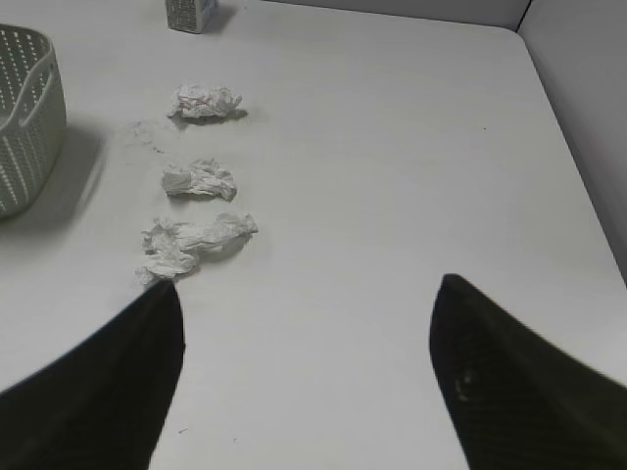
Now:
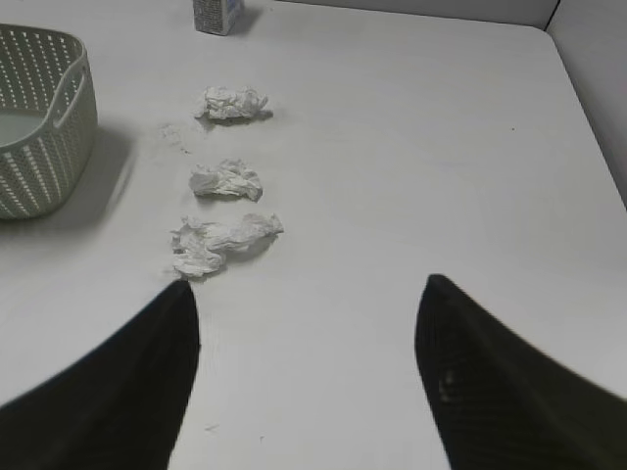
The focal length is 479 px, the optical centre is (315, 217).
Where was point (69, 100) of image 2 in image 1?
[36, 98]
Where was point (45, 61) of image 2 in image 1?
[11, 58]
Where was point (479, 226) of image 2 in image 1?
[451, 225]
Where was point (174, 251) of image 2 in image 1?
[146, 252]
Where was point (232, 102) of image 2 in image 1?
[205, 101]
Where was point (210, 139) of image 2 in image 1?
[183, 138]
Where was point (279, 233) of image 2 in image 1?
[253, 233]
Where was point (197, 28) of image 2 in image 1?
[170, 26]
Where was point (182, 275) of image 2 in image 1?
[154, 276]
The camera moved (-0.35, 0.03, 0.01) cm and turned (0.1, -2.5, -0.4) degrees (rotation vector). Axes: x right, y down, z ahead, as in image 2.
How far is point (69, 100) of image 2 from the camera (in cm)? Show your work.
Match in image 1: (36, 98)
Lens distortion: small
Without the rotation = (36, 98) rotated by (-0.1, 2.5, 0.4) degrees = (64, 100)
Shift in x = 64 - 69 = -5 px, too small to triangulate
Depth by eye: about 38.6 cm
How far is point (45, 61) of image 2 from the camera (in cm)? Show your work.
Match in image 1: (11, 58)
Lens distortion: small
Without the rotation = (11, 58) rotated by (-0.1, 2.5, 0.4) degrees = (41, 61)
Shift in x = 41 - 45 = -4 px, too small to triangulate
Depth by eye: about 42.6 cm
